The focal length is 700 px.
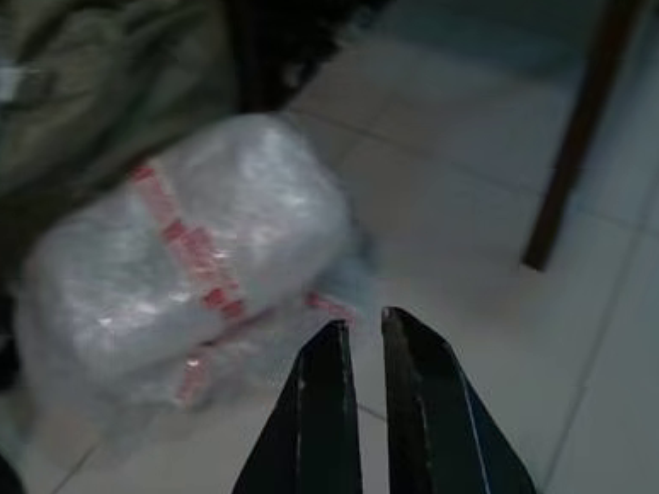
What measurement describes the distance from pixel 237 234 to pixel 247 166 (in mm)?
95

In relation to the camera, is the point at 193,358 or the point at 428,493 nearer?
the point at 428,493

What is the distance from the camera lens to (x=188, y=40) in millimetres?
973

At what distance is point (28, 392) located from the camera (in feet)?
3.228

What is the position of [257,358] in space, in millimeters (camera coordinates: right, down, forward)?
(-102, 157, 976)

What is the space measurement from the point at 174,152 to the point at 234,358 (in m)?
0.293

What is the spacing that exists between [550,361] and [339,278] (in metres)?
0.338

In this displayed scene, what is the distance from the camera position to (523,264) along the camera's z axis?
115.9 cm

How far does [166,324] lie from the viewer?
84.6 cm

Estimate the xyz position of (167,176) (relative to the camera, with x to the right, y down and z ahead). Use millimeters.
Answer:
(-214, -93, 910)

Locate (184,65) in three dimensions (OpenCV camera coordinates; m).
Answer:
(-0.204, -0.255, 0.969)

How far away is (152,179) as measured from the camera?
2.995 feet

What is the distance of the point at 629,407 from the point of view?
96.7cm

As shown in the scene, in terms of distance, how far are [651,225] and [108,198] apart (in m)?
0.893

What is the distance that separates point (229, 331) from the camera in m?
0.932

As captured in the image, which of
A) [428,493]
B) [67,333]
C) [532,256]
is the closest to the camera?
[428,493]

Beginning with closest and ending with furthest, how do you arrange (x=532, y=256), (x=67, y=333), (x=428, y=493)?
(x=428, y=493) < (x=67, y=333) < (x=532, y=256)

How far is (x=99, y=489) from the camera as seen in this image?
89.5 cm

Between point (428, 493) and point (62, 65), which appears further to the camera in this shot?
point (62, 65)

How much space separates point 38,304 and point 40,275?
36 mm

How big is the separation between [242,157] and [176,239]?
5.45 inches

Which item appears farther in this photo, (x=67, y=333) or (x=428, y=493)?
(x=67, y=333)

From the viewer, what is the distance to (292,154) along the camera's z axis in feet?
3.017
